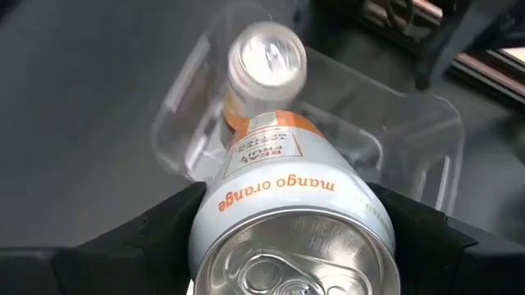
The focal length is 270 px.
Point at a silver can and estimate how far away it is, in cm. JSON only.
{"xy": [267, 56], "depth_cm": 21.2}
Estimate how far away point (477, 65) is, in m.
0.393
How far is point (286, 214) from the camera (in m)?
0.066
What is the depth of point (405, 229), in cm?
7.8
